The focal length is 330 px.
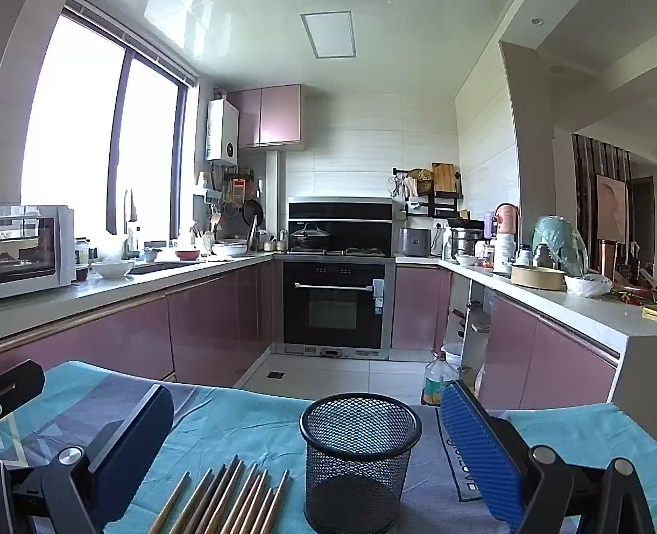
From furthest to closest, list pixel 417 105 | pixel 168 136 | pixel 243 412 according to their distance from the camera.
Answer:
pixel 417 105 → pixel 168 136 → pixel 243 412

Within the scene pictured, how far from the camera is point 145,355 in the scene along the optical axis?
0.922m

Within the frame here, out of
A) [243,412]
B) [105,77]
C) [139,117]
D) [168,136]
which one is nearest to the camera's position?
[243,412]

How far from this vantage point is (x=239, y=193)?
2.817 m

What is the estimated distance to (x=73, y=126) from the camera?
1222mm

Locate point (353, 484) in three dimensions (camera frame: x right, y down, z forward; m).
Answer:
(0.018, 0.140, 0.181)

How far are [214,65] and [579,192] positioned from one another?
3.691 m

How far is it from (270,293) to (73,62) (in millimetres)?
2105

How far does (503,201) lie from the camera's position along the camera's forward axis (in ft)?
5.877

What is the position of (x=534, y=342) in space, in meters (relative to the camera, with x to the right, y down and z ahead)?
(0.622, 0.210, 0.833)

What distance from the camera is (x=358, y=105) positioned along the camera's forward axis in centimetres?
278.4

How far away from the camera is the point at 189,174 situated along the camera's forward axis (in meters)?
2.298

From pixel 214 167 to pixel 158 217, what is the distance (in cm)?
69.7

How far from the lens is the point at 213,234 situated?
2.386 meters

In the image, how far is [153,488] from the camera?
8.34 inches

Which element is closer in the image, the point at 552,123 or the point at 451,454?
the point at 451,454

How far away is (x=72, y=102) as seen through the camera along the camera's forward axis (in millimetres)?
1171

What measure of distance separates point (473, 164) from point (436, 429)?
249.2 centimetres

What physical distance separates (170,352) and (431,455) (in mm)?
1058

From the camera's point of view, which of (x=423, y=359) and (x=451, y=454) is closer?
(x=451, y=454)

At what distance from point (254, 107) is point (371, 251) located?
1.638m

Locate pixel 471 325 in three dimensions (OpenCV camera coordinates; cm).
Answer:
(75.7, 29.5, 160.6)
